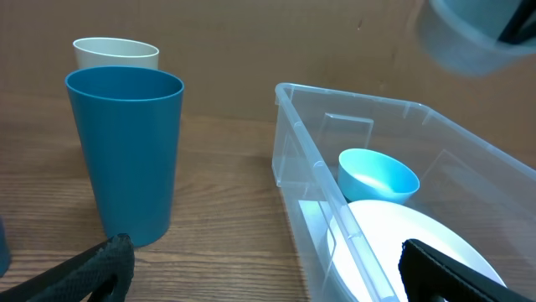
The separation between the fingertips and the container @ 306,179 measures 202 mm.
The side offset from the fingertips to the blue cup @ 126,151 works out to 114 mm to the left.
Along the gripper's pointing direction, the blue cup @ 126,151 lies ahead of the fingertips by 125 mm.
